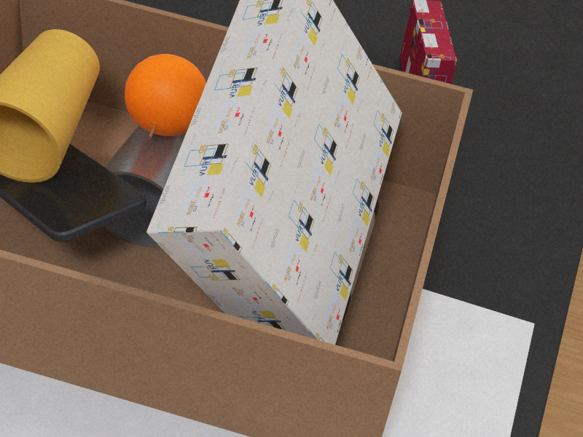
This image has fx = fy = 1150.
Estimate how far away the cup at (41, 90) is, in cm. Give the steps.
Actual span ≈ 12.1 cm
Opposite edges: (6, 176), (67, 31)
Apparent span = √((67 - 6)² + (176 - 31)²) = 157 px
Depth = focal length · actual span / apparent span = 1150 · 12.1 / 157 = 88.6 cm
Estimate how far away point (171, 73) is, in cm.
87.8
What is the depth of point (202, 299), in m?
0.902
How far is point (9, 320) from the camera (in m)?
0.803
